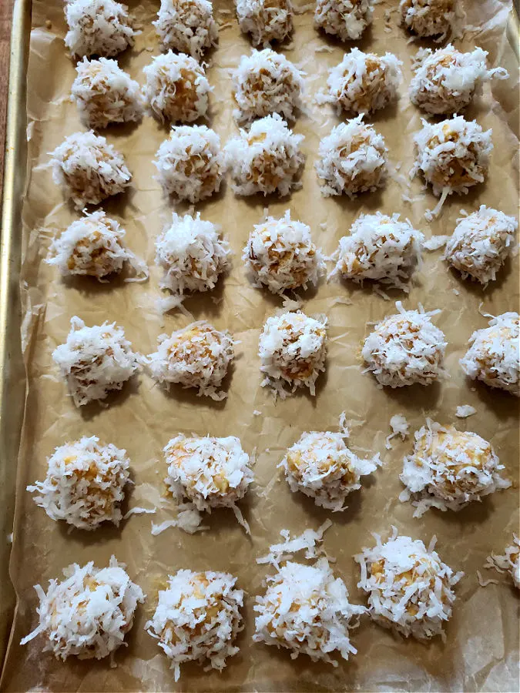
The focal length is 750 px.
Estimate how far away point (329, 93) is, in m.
0.31
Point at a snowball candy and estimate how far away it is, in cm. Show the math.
Location: (86, 611)
Endpoints: (20, 644), (131, 580)
Apparent size = sqrt((131 - 20)^2 + (644 - 580)^2) = 128 px
Real size ≈ 4.2 cm
Distance from the camera = focal length * real size / apparent size = 750 * 4.2 / 128 = 24.6 cm
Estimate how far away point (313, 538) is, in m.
0.26
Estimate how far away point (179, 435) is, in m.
0.27
